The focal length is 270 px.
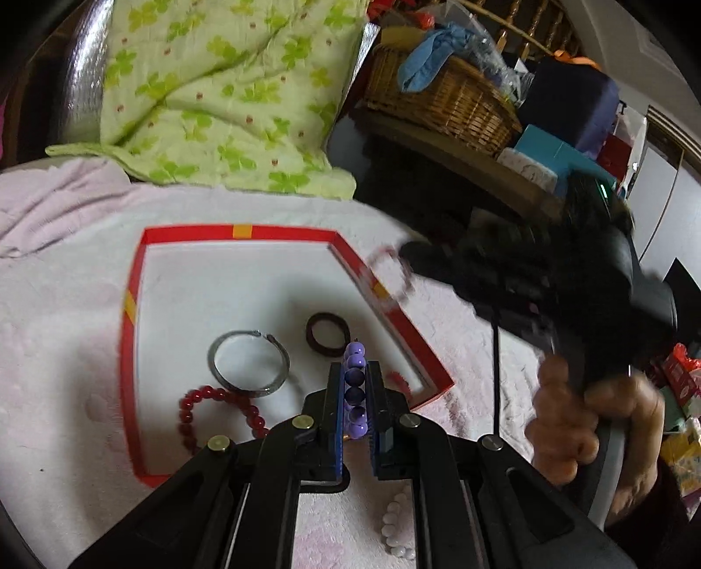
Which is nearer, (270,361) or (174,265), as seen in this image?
(270,361)

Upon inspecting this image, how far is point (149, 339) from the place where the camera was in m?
0.175

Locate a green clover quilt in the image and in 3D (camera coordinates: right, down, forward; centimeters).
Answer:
(219, 88), at (-34.6, -56.3, 48.2)

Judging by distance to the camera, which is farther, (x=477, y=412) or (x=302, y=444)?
(x=477, y=412)

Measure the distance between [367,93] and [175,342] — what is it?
30.41 inches

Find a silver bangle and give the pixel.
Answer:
(249, 363)

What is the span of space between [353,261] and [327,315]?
0.365 ft

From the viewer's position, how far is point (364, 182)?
1.040 metres

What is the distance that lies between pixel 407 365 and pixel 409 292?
15.1 centimetres

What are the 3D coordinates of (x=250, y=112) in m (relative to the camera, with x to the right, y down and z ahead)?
(-0.256, -0.483, 0.530)

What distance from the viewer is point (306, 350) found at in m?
0.235

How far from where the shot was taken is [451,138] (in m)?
0.512

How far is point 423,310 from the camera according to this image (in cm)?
37.3

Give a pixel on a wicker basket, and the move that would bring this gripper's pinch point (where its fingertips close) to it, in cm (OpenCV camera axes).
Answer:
(443,101), offset (22.5, -51.6, 35.9)

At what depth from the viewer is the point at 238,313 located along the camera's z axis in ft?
0.772

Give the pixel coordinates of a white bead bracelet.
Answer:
(394, 525)

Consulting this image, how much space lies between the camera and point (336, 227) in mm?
482

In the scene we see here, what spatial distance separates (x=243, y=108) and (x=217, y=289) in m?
0.575

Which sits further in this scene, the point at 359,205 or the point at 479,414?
the point at 359,205

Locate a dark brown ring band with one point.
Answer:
[327, 334]

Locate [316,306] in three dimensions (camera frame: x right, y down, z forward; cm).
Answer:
(-3.5, 0.6, 28.5)

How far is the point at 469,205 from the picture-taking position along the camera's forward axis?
32.08 inches

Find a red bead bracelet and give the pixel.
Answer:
(206,393)
